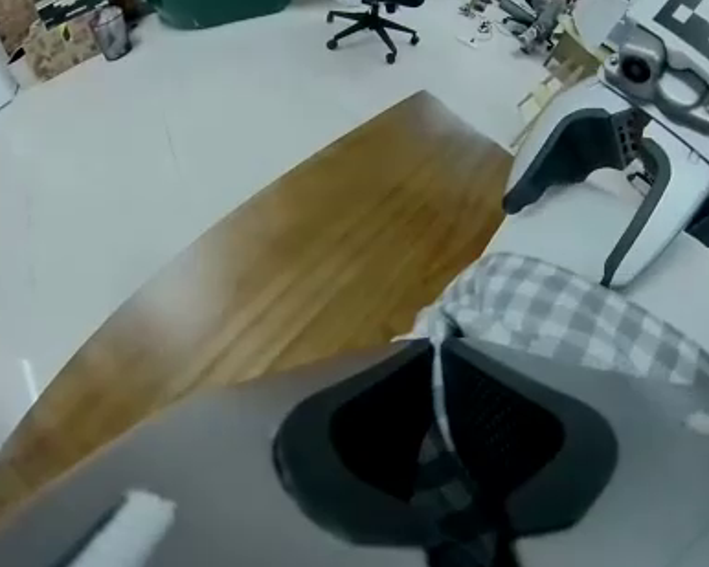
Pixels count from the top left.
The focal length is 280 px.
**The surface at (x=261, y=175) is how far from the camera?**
Roughly 109.5 centimeters.

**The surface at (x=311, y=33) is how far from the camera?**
Roughly 140.4 centimeters.

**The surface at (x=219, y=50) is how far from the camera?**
Roughly 128.5 centimeters.

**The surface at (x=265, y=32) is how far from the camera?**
Roughly 136.8 centimeters.

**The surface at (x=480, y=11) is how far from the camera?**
Roughly 188.2 centimeters.

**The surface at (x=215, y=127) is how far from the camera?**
Roughly 114.6 centimeters.

